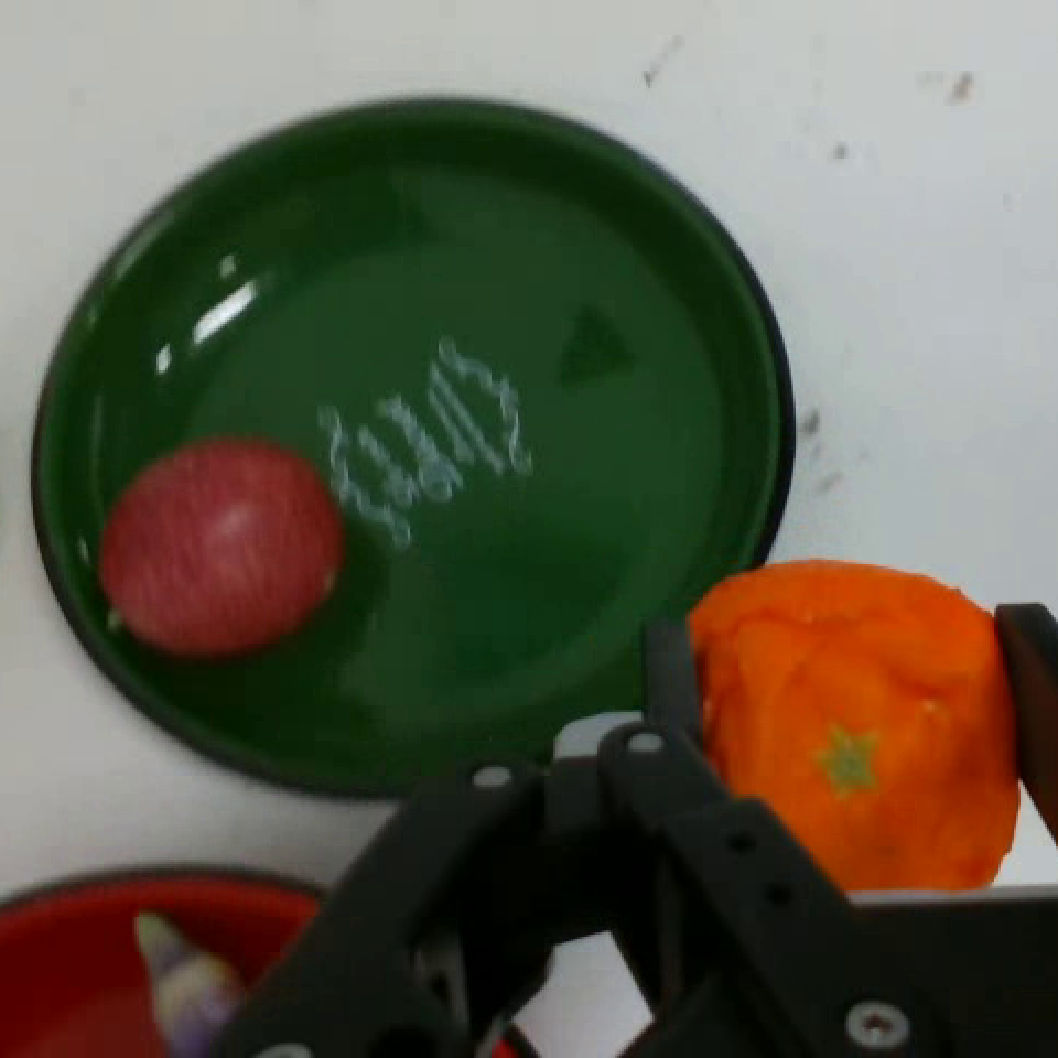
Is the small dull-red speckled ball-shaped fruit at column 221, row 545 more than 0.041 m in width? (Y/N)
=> Y
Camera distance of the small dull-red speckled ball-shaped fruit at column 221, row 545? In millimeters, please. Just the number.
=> 355
